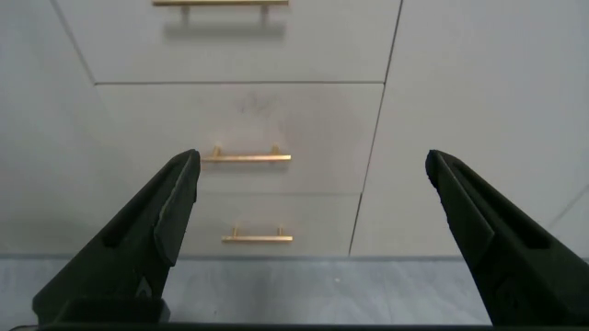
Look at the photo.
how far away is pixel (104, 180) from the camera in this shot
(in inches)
Its depth is about 21.3 in.
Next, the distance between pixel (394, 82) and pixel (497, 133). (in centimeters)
Estimated: 19.8 cm.
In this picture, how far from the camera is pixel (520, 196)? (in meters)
Approximately 0.561 m.
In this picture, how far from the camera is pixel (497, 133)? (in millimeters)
That's 452 mm.
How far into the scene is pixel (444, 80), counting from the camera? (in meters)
That's 0.389 m.
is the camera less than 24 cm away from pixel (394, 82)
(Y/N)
N
